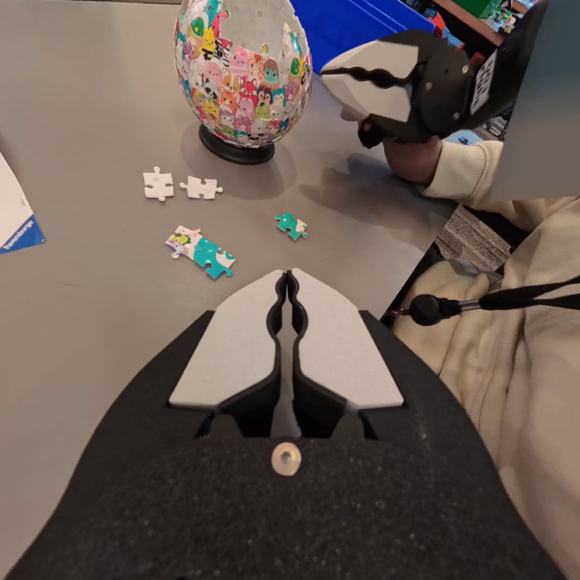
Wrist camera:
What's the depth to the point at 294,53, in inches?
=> Its depth is about 8.1 in.
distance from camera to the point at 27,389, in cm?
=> 14.1 cm from the camera.
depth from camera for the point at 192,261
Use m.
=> 0.209 m.
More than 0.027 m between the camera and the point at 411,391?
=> Yes
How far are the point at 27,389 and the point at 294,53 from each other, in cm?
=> approx 30.7 cm
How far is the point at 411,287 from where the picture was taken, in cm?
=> 34.8 cm.
